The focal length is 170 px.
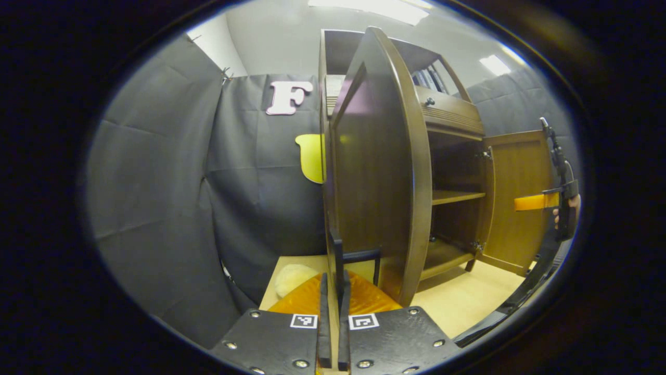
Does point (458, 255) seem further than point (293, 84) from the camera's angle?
No

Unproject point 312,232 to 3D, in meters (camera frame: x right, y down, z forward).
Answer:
(-0.100, 0.253, 0.856)

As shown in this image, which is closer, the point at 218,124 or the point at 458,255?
the point at 458,255

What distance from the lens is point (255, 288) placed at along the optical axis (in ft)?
2.50

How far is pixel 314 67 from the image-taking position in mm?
951

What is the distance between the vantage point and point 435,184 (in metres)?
0.74

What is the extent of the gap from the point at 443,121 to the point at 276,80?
3.459ft

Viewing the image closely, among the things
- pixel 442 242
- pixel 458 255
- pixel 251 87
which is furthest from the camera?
pixel 251 87

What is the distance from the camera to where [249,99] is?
31.59 inches

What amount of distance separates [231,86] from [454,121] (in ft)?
4.16

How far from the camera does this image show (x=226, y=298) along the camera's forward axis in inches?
20.40

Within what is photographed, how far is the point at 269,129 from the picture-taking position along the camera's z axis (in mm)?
830

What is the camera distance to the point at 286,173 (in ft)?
2.75

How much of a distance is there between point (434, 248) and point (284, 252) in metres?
0.77

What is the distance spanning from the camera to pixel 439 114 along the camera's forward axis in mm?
370

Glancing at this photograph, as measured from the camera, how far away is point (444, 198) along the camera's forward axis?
403 mm

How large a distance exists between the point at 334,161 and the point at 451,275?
2.288 ft

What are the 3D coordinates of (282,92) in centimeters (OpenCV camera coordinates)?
(-31.1, -70.1, 85.7)

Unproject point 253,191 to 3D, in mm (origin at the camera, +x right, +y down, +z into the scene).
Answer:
(-403, 10, 787)

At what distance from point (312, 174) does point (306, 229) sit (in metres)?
0.33

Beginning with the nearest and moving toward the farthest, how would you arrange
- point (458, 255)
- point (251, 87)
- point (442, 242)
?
point (458, 255) < point (442, 242) < point (251, 87)

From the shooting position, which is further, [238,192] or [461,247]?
[238,192]

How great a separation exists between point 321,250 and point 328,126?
2.475ft
